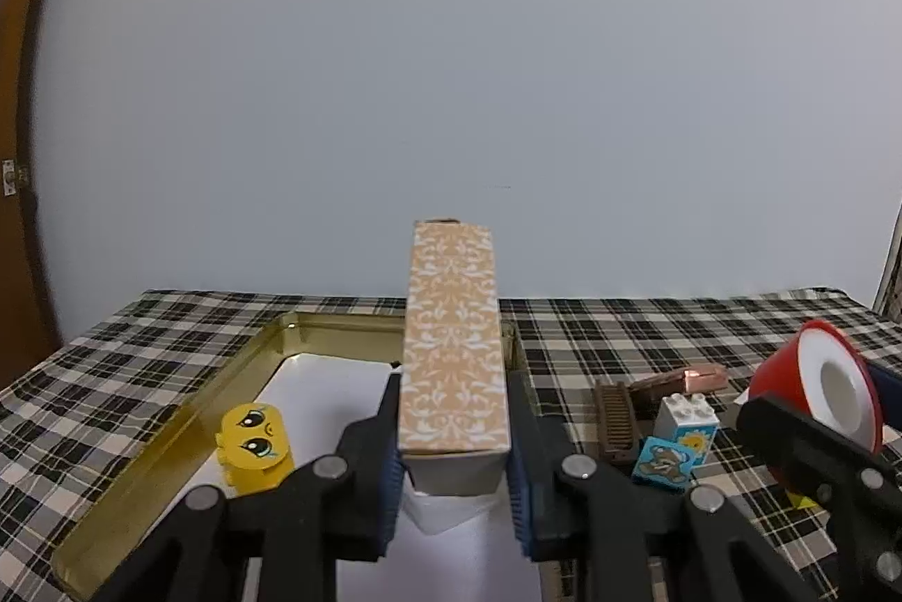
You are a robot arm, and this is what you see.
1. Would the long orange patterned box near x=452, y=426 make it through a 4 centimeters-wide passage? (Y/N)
Y
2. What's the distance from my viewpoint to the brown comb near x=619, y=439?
about 23.7 centimeters
